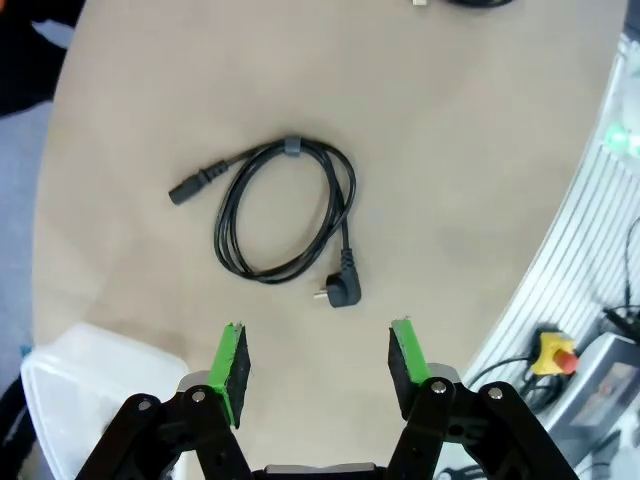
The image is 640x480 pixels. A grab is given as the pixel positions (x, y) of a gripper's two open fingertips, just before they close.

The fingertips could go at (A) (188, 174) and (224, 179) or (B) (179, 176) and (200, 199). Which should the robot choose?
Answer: B

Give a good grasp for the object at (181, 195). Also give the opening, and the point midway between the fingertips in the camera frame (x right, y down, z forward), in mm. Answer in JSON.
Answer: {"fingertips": [[196, 160], [216, 192]], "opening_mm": 38, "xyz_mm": [-112, -70, 345]}

